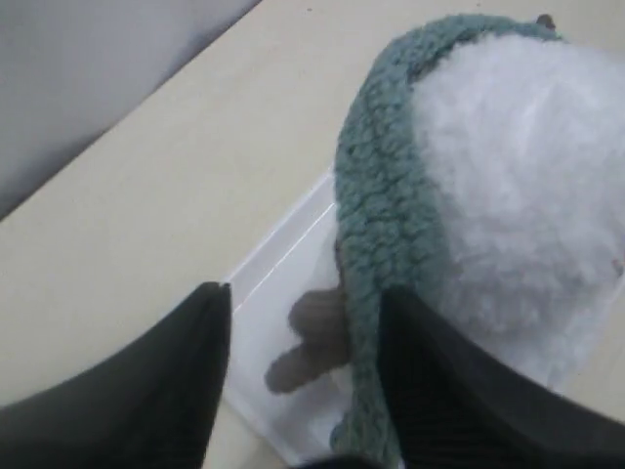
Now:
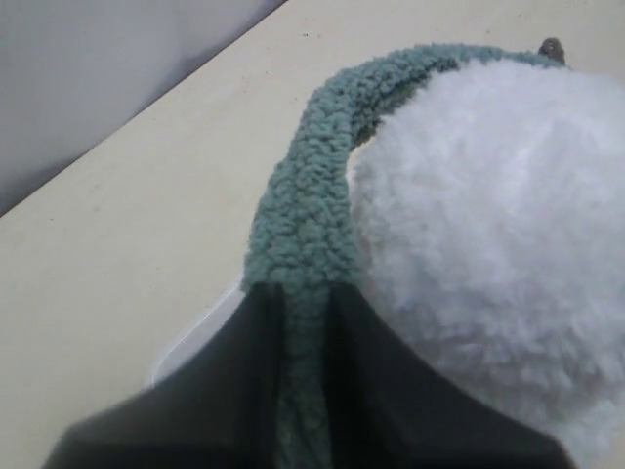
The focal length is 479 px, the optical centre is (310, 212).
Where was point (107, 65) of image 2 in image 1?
[130, 44]
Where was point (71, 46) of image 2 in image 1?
[99, 26]
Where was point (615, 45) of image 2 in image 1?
[594, 16]
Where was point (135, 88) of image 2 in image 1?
[153, 64]
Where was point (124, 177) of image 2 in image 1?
[149, 148]
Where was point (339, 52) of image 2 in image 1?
[340, 26]
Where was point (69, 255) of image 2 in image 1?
[106, 219]
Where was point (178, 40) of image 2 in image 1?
[190, 18]
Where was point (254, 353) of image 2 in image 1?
on the gripper
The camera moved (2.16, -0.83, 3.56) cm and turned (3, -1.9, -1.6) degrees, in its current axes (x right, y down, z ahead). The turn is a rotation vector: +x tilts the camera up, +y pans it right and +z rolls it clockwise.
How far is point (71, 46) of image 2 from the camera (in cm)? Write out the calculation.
Same point in image 1: (99, 26)
Lens distortion: small
Corrected for the turn = (99, 26) rotated by (-3, 1.9, 1.6) degrees = (126, 51)
Disparity in x = 126 - 71 = 55 px
Pixels from centre = 126 - 310 = -184 px
Depth = (focal length * move right - pixels from centre * move ahead) / disparity = (479 * 2.16 - (-184) * 3.56) / 55 = (1034.64 - (-655.04)) / 55 = 1689.68 / 55 = 30.7 cm
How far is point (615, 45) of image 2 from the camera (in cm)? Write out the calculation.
Same point in image 1: (594, 16)
Lens distortion: small
Corrected for the turn = (594, 16) rotated by (-3, 1.9, 1.6) degrees = (615, 49)
Disparity in y = 49 - 45 = 4 px, too small to triangulate
Depth ~ 39.7 cm
